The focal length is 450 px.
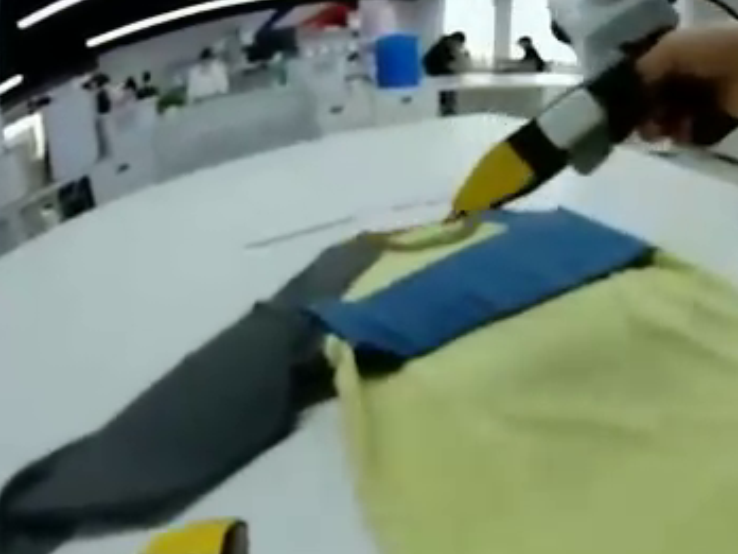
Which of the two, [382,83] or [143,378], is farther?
[382,83]

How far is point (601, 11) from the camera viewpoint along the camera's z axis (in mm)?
209

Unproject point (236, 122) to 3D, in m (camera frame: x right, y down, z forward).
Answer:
(-0.369, -0.404, 1.111)

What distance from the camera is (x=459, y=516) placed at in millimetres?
180

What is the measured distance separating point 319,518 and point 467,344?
0.479 ft

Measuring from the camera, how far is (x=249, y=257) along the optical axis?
482 millimetres

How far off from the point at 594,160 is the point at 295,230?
1.172 feet

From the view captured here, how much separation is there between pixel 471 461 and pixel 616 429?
0.268ft

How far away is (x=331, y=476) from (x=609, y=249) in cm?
29.6

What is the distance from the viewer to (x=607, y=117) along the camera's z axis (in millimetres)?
222

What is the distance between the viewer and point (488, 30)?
5.366 metres

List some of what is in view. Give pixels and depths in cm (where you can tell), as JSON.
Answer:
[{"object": "garment", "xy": [596, 431], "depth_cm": 20.6}, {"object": "white table", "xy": [66, 304]}]

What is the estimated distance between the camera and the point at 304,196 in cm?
64.0

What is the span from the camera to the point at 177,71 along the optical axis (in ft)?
16.998

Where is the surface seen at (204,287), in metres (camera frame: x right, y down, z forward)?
(-0.169, 0.006, 0.438)

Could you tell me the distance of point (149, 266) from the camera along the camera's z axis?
524mm

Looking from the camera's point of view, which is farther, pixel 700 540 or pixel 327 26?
pixel 327 26
